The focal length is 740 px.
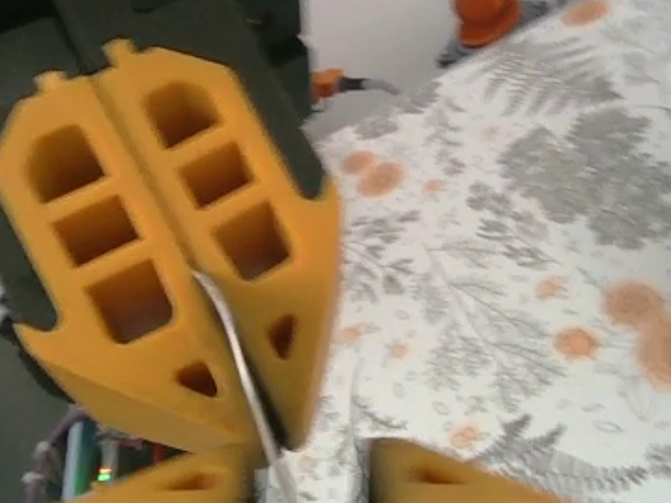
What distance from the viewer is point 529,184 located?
0.523 metres

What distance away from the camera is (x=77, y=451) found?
53.7 centimetres

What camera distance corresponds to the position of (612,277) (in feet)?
1.438

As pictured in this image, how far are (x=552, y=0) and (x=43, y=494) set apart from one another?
0.644 m

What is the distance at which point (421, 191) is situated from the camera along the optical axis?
57.1cm

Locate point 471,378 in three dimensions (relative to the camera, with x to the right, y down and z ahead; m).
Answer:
(0.078, 0.073, 0.433)

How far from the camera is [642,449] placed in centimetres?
36.2

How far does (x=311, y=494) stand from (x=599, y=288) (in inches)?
8.06

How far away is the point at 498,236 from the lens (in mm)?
502

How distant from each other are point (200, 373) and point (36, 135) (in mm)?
43

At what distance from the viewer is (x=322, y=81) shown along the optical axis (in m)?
0.744

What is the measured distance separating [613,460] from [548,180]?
21.5 cm

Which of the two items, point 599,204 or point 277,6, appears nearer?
point 277,6

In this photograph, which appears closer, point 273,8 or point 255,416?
point 255,416

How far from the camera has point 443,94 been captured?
2.140ft

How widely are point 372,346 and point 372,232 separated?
0.363ft

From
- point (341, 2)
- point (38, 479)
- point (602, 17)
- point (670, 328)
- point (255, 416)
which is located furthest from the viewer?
point (341, 2)

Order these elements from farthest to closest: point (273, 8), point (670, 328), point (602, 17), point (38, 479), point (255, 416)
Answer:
point (602, 17)
point (38, 479)
point (670, 328)
point (273, 8)
point (255, 416)

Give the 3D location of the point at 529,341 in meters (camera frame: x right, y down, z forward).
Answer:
(0.112, 0.051, 0.434)

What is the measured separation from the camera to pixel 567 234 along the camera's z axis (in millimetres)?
477

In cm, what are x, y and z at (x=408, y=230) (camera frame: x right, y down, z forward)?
(5.3, -1.6, 54.7)

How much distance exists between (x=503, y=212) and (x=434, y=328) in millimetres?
103

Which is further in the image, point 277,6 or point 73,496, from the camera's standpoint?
point 73,496
